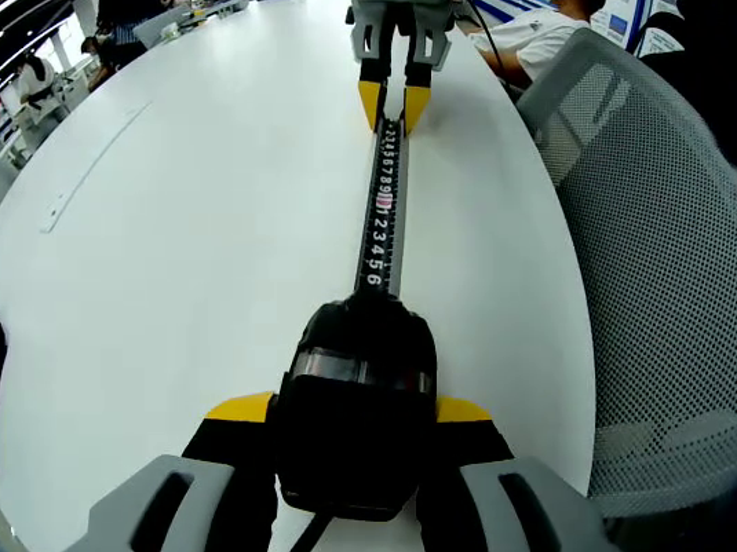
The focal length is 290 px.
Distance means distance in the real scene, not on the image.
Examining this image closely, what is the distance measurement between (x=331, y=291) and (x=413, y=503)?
0.439 feet

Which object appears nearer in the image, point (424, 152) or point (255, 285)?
point (255, 285)

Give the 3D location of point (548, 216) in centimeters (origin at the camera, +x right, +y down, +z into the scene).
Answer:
(15.2, -4.8, 20.8)

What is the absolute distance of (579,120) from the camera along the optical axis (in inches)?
8.72

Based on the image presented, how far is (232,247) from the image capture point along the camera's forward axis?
0.628ft

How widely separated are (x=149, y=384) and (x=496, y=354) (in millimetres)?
220

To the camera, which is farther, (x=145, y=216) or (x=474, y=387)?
(x=145, y=216)

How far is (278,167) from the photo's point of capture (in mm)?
231

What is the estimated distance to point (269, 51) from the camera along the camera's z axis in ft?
1.309

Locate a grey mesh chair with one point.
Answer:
[668, 273]

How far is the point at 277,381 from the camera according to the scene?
15.0 cm

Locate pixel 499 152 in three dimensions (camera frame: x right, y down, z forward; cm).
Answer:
(12.9, -11.9, 24.5)

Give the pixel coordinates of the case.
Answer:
[358, 402]

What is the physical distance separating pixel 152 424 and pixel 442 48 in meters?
0.355

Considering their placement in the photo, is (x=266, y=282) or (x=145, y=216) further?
(x=145, y=216)

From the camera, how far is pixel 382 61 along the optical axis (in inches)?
8.12

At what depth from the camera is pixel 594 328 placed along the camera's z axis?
0.614 ft

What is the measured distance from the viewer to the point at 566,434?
131 mm

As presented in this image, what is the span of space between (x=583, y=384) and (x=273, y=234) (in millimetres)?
239
